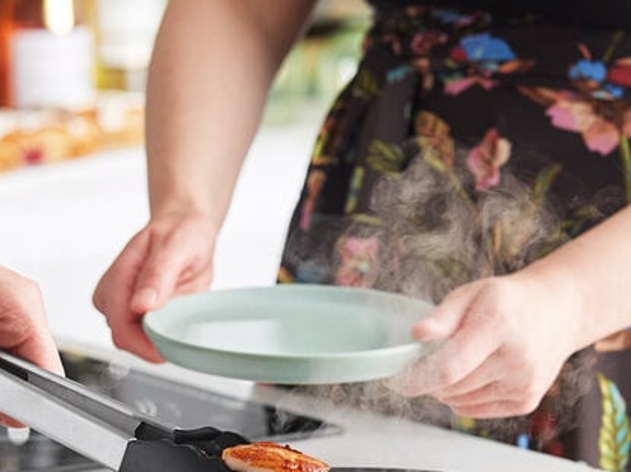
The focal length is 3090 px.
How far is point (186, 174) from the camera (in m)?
2.281
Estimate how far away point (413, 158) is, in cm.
231.8
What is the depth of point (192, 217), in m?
2.208
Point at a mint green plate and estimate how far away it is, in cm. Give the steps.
Pixel: (291, 333)
Edges: (146, 330), (421, 345)
Apparent size = √((421 - 146)² + (345 - 330)²) = 275 px
True size ≈ 17.5 cm
Distance = focal length · true size / apparent size = 3090 · 17.5 / 275 = 196.6 cm
